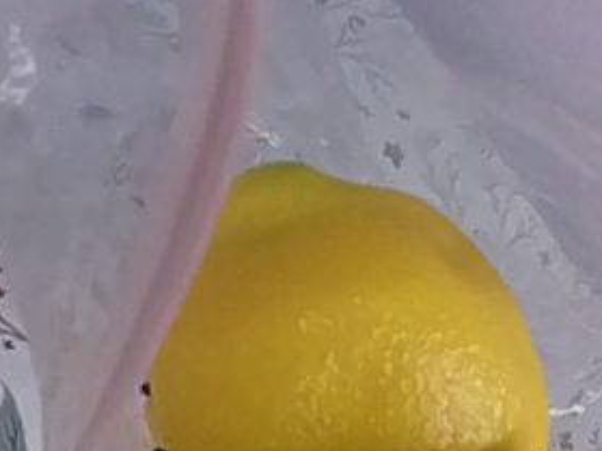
Determine whether the point at (x=255, y=389) is located at a distance greater than 0.04 metres from the camera. Yes or no? yes
Determine whether the point at (x=91, y=240) is located at a distance greater than 0.2 metres from the camera. Yes or no? yes
Determine whether the point at (x=333, y=309) is located at a distance greater than 0.18 metres from the camera. Yes or no? no
Determine whether the point at (x=251, y=264) is located at a distance greater than 0.067 metres from the camera. Yes or no? yes
Determine whether the point at (x=344, y=389) is located at a distance greater than 0.04 metres from the camera. Yes or no? yes
